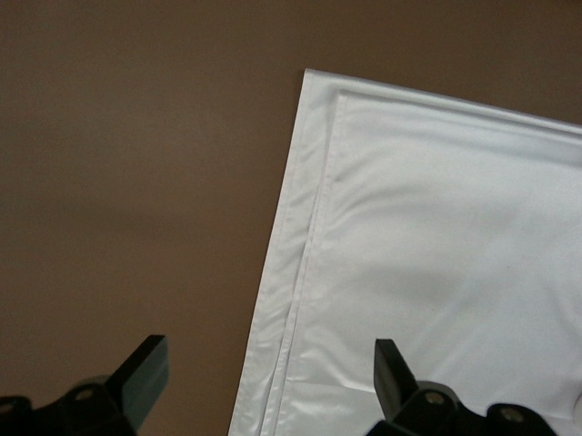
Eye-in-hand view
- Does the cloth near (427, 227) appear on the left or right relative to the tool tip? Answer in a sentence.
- To line up with the cloth near (427, 227), the gripper must shift right.
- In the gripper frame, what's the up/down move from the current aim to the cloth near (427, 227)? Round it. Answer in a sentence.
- In the gripper's frame, the cloth near (427, 227) sits relative to its pointing line, up or down, at 3 centimeters up.
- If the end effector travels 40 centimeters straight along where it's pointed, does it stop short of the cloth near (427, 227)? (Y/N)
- N.
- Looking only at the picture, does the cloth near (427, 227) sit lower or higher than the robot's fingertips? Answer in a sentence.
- In the picture, the cloth near (427, 227) appears higher than the robot's fingertips.
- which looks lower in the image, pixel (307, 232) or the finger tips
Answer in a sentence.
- The finger tips are lower in the image.
